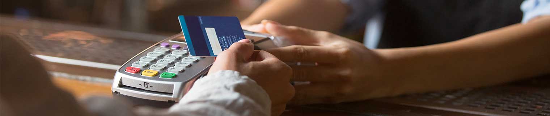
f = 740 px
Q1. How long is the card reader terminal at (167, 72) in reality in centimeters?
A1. 17.0

